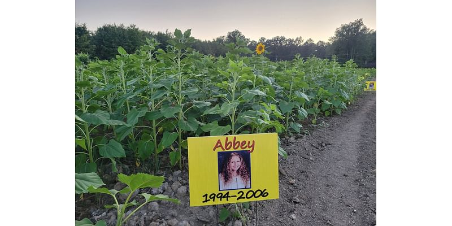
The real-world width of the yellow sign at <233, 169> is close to 60 cm.
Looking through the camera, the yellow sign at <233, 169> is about 230 cm away.
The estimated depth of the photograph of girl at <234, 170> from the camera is 230 cm.
